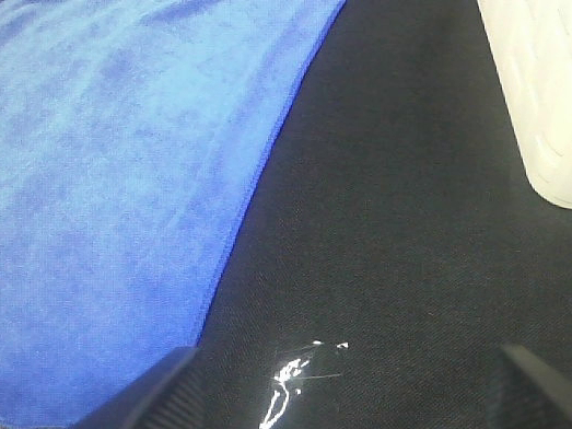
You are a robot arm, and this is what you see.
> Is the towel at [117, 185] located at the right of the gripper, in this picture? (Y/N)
N.
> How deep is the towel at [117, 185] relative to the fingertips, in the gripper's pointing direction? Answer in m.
0.303
